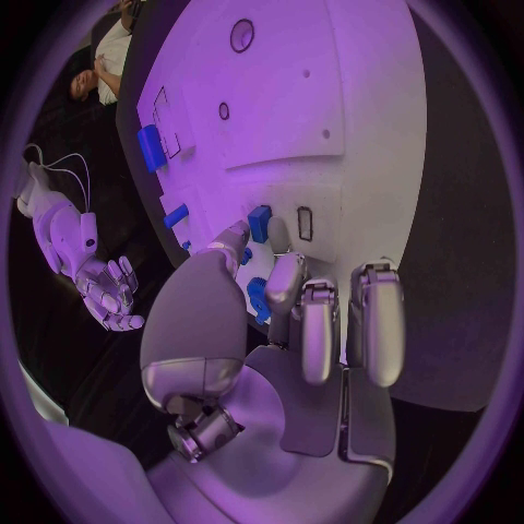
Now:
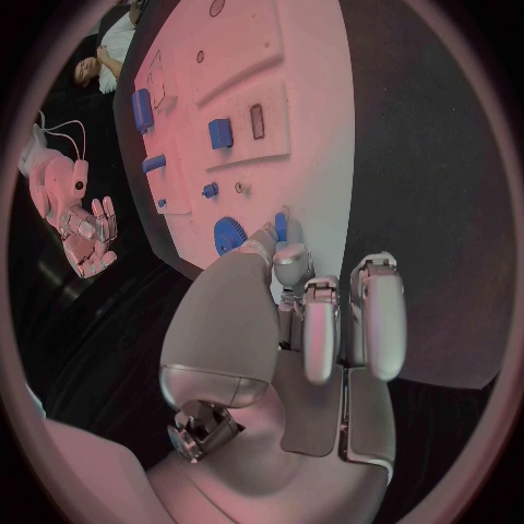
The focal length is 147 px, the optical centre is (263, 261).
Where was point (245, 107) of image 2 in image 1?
[291, 204]
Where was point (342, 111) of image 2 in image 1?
[393, 236]
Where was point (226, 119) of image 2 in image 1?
[266, 206]
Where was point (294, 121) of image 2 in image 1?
[344, 231]
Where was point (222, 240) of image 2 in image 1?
[257, 300]
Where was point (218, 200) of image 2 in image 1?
[252, 263]
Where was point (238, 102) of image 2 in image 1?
[282, 193]
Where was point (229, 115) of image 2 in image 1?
[271, 203]
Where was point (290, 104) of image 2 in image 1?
[343, 213]
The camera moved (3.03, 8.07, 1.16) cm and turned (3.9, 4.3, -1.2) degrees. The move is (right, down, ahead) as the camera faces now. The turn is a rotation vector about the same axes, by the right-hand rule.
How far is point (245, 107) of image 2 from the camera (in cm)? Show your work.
Match in image 1: (291, 204)
Lens distortion: too large to triangulate
Depth by eye ≈ 10.3 cm
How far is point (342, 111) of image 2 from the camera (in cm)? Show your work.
Match in image 1: (393, 236)
Lens distortion: too large to triangulate
Depth by eye ≈ 7.7 cm
